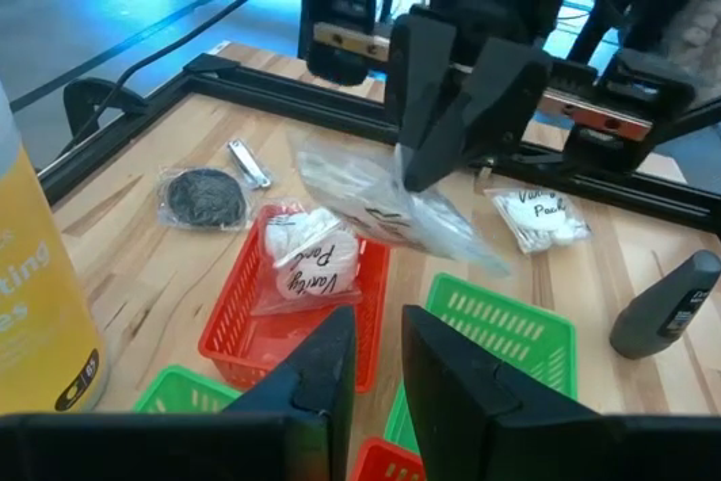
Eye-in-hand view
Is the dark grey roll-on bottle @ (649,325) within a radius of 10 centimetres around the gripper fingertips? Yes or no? No.
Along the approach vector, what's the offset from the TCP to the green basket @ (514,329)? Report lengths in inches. 8.4 inches.
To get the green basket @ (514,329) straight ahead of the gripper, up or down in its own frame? Down.
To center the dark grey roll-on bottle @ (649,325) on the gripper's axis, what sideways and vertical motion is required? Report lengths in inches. Right: 9.5 inches; down: 5.0 inches.
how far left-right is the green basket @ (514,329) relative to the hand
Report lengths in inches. Right: 5.0 inches.
